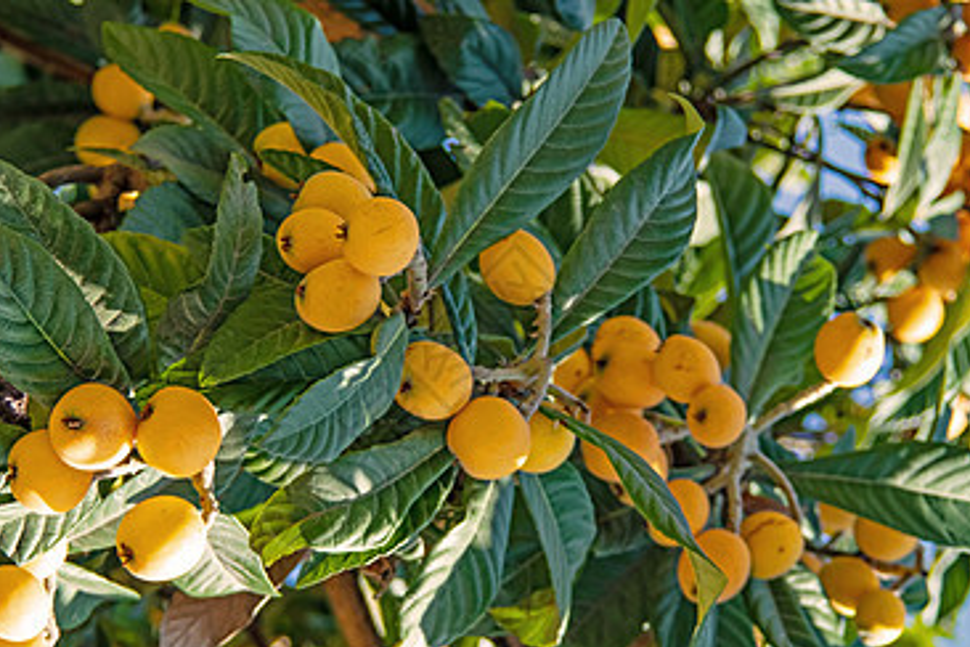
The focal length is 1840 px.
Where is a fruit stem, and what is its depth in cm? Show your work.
Location: (793, 404)
Endpoints: (754, 428), (833, 385)
Apparent size = √((833 - 754)² + (428 - 385)²) = 90 px
True size ≈ 4.2 cm
Distance from the camera = focal length × true size / apparent size = 1840 × 4.2 / 90 = 85.9 cm
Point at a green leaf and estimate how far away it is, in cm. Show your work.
Location: (539, 149)
Endpoints: (430, 282), (626, 33)
Apparent size = √((626 - 430)² + (282 - 33)²) = 317 px
True size ≈ 12.4 cm
Distance from the camera = focal length × true size / apparent size = 1840 × 12.4 / 317 = 72.0 cm
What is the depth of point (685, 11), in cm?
107.6
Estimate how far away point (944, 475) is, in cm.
87.6
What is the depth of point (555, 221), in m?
0.885
